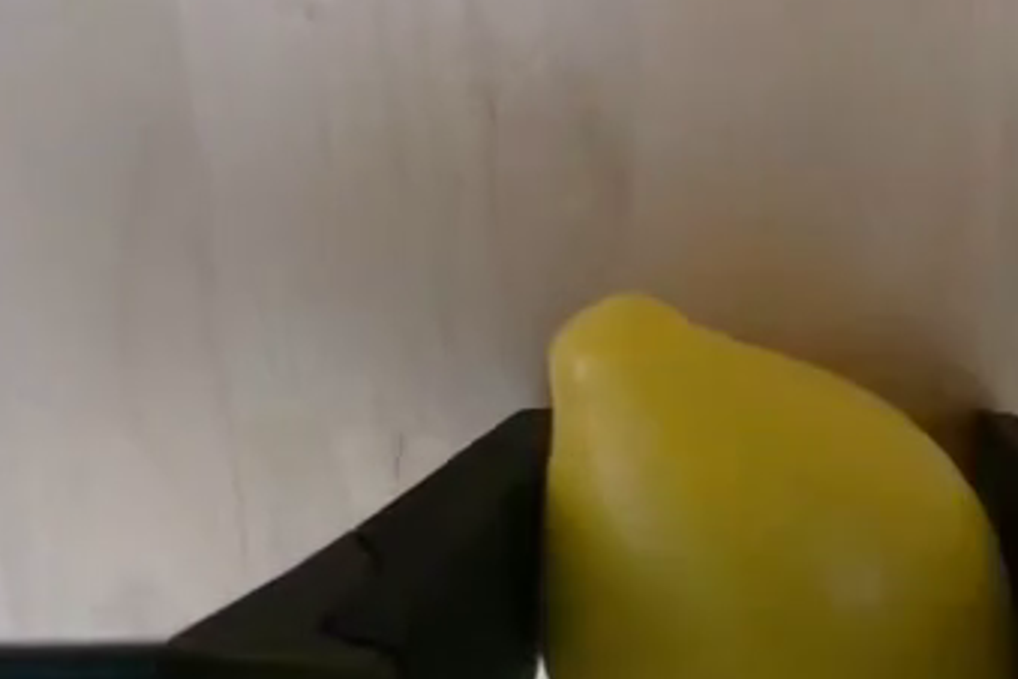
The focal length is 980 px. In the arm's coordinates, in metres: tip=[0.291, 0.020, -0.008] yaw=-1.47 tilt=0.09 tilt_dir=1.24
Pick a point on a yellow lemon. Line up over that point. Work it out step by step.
Yellow lemon: pixel (776, 563)
Going straight down, the gripper lands at: (738, 455)
Gap right in the image: about 0.003 m
Gap up in the image: about 0.006 m, after correcting for the viewing angle (in raw pixels, the point is below the landing spot)
Image right, in the arm's axes = (cos(yaw), sin(yaw)) = (cos(-1.47), sin(-1.47)) = (0.101, -0.995)
Image up, in the arm's axes = (-sin(yaw), cos(yaw)) = (0.995, 0.101)
Move = gap right * image right + gap up * image up = 0.003 * (0.101, -0.995) + 0.006 * (0.995, 0.101) = (0.006, -0.002) m
Target = tip + move = (0.291, 0.020) + (0.006, -0.002) = (0.297, 0.018) m
Length of the move = sqrt(0.006^2 + (-0.002)^2) = 0.006 m
Lined up to begin with (within 0.02 m)? 0.006 < 0.02, so yes
